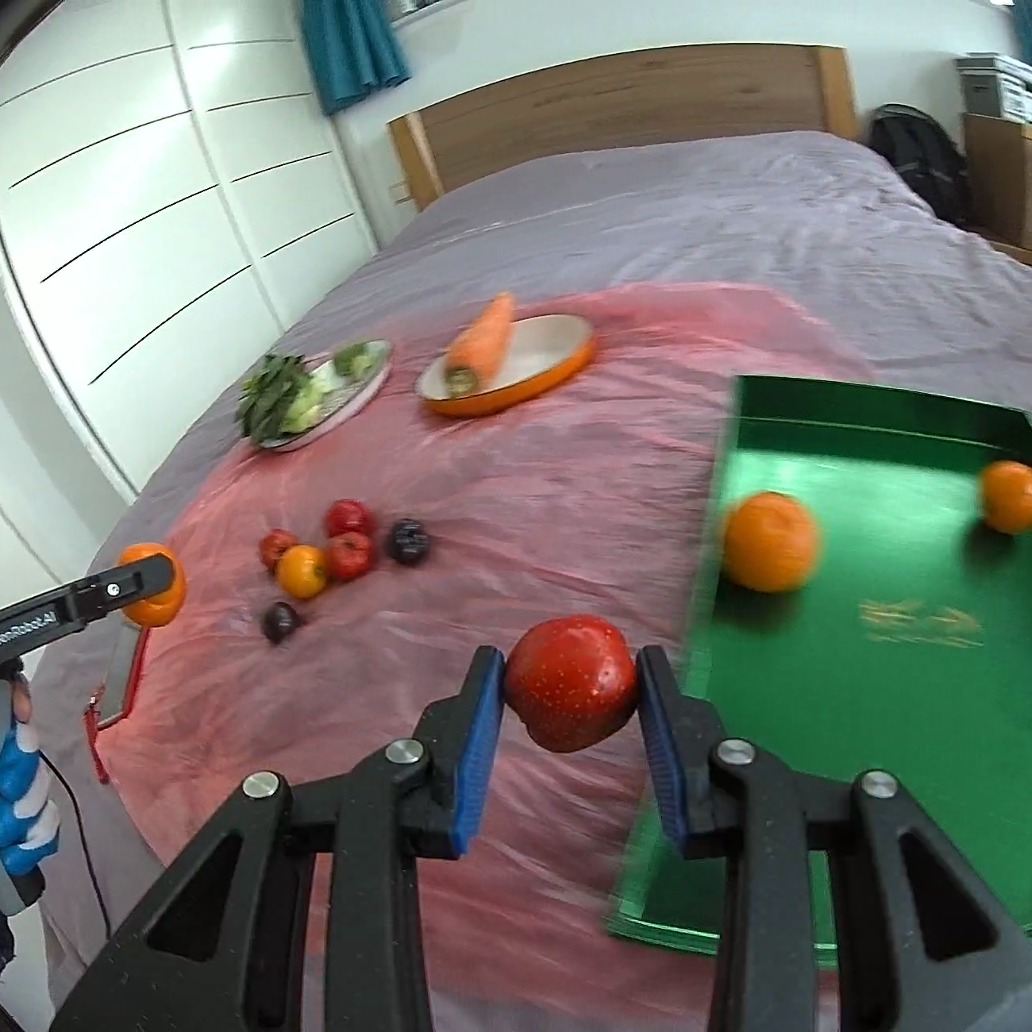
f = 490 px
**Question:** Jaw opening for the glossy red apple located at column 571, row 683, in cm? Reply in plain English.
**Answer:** I'd say 3.0 centimeters.

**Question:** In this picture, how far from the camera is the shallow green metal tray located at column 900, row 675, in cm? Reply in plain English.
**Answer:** The camera is 16.5 centimeters from the shallow green metal tray located at column 900, row 675.

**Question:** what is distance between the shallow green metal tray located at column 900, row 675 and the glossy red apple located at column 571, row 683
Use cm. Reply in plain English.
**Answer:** Roughly 15.6 centimeters in a straight line.

